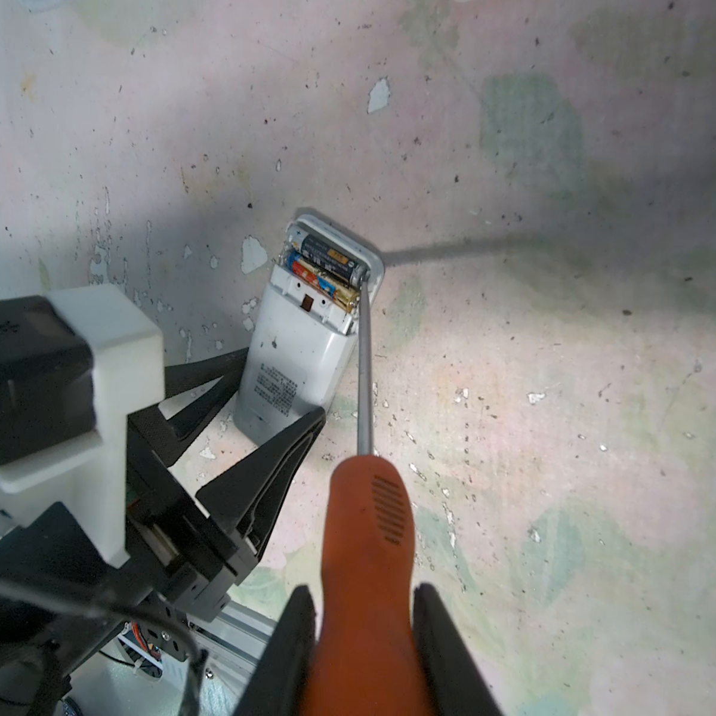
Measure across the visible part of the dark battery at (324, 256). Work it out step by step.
Physical span ≈ 3.6 cm
Endpoints: (301, 243), (362, 277)
Apparent span = sqrt((362 - 301)^2 + (277 - 243)^2) = 70 px
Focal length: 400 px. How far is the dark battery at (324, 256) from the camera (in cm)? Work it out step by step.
Depth = focal length * physical span / apparent span = 400 * 3.6 / 70 = 20.6 cm
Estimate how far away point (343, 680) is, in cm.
6.3
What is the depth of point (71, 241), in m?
0.314
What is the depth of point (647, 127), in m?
0.134
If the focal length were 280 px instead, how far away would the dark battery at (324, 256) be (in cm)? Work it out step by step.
Depth = focal length * physical span / apparent span = 280 * 3.6 / 70 = 14.4 cm
